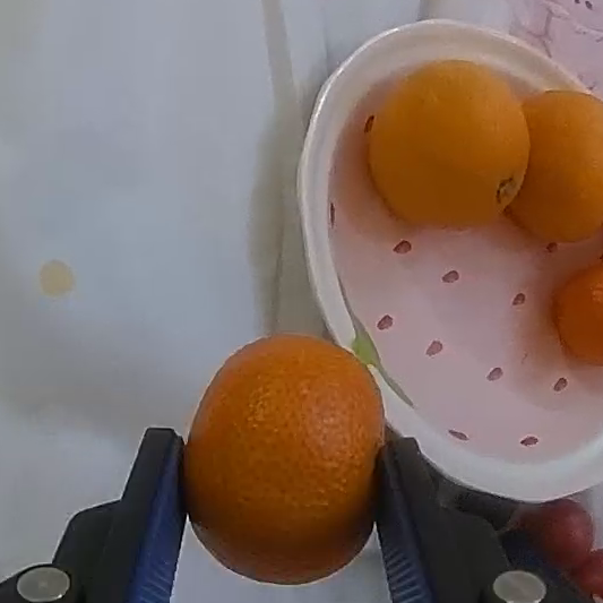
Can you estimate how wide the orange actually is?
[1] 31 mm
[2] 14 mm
1
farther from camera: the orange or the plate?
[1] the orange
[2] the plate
2
